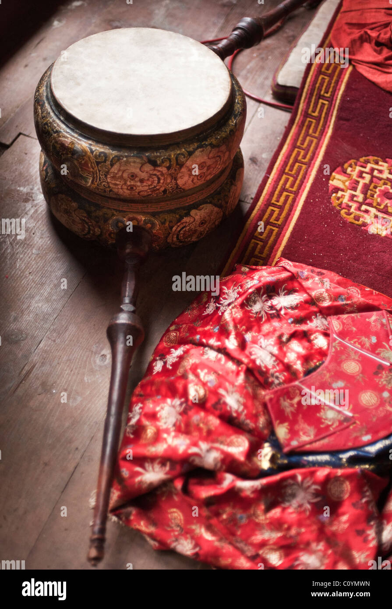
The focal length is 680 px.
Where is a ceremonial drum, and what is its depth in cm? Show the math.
Location: (140, 137)
Endpoints: (79, 40), (202, 235)
Span in pixels = √((202 − 79)² + (235 − 40)²) = 231 px
Physical span ≈ 47.5 cm
Distance = focal length × physical span / span in pixels = 680 × 47.5 / 231 = 139.8 cm
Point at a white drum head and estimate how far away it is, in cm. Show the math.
Location: (140, 82)
Endpoints: (51, 77), (231, 87)
Span in pixels = √((231 − 51)² + (87 − 77)²) = 180 px
Physical span ≈ 37.0 cm
Distance = focal length × physical span / span in pixels = 680 × 37.0 / 180 = 139.8 cm
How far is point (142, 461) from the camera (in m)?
1.258
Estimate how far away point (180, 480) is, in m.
1.246
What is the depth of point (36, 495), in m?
1.316
